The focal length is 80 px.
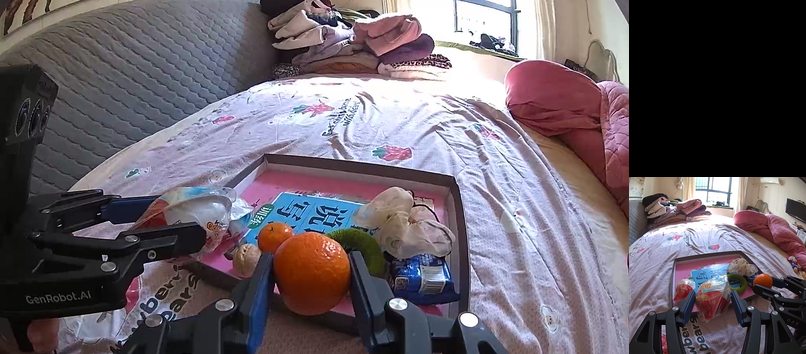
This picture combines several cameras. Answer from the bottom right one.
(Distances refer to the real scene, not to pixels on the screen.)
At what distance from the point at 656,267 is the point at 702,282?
21.6 centimetres

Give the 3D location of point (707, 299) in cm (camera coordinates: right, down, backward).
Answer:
(-1.1, 4.0, -9.3)

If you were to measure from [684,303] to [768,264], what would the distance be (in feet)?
1.39

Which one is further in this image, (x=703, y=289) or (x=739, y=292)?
(x=739, y=292)

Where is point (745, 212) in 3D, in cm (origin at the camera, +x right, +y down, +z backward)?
(30.2, -56.9, -74.5)

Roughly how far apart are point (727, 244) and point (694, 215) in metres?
0.84

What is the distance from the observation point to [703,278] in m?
0.27

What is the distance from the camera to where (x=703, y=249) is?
42.8cm

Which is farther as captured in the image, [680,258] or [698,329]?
[680,258]

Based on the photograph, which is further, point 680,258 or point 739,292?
point 680,258

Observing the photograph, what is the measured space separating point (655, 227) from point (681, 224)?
522 mm

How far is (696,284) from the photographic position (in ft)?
0.84

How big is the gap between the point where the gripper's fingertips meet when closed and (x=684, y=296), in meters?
0.09

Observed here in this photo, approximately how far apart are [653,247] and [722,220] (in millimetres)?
928

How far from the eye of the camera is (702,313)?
0.300ft

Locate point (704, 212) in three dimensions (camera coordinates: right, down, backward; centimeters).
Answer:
(-18.4, -78.8, -105.6)

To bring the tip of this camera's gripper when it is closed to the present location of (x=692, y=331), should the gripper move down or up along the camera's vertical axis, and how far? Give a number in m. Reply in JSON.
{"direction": "down", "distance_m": 0.107}

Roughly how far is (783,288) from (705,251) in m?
0.40

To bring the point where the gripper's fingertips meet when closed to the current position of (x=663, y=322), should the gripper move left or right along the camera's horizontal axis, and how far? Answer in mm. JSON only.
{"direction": "left", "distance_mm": 47}

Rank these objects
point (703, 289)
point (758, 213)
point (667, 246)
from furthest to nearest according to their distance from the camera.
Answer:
point (758, 213) → point (667, 246) → point (703, 289)

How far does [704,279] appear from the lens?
0.27 metres

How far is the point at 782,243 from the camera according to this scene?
0.56 m

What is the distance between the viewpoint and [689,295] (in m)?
0.10

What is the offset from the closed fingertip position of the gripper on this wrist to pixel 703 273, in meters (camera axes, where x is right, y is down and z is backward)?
(-0.042, -0.014, -0.165)

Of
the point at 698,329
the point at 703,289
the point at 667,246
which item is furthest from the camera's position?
the point at 667,246

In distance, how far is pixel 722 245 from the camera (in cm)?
47.9

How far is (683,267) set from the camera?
0.31 meters
